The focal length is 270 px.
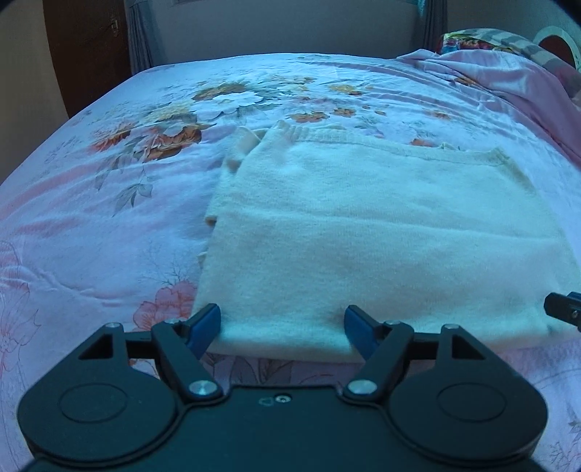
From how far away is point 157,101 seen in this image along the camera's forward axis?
0.53 metres

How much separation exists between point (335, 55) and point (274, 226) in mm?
990

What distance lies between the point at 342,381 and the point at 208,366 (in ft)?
0.26

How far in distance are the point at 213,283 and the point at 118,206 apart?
0.18 metres

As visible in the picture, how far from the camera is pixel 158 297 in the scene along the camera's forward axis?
0.18 m

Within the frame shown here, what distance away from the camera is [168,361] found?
0.230ft

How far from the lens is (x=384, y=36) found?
1.28 m

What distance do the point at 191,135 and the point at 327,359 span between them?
350 millimetres

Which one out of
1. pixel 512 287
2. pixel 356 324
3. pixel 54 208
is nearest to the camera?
pixel 356 324

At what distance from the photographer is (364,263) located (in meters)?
0.18

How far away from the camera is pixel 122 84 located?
781 mm

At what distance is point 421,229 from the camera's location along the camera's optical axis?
20.5 centimetres

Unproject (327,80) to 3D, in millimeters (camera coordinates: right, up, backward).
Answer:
(101, 382, -534)

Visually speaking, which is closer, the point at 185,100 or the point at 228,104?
the point at 228,104

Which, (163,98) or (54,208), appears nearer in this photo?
(54,208)

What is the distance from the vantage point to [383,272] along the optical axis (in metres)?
0.18

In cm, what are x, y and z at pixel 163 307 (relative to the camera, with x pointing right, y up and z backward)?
(-8.5, -4.3, -17.5)

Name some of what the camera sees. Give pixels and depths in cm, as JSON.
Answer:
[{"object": "bed", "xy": [91, 225], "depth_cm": 24.5}, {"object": "cream sweater", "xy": [381, 232], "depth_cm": 20.1}]
